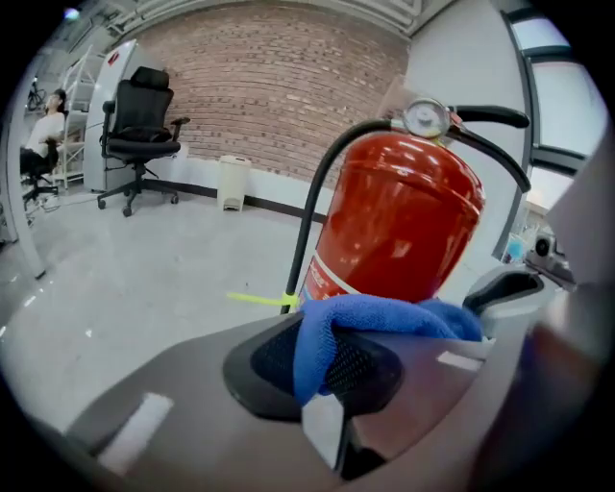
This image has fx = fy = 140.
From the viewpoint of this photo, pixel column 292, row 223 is 1.182 m away.
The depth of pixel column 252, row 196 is 1.301 m.
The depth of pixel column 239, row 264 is 0.542 m.
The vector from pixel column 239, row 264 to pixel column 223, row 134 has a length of 1.333 m.
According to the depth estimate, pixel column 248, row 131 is 1.076 m from the camera.
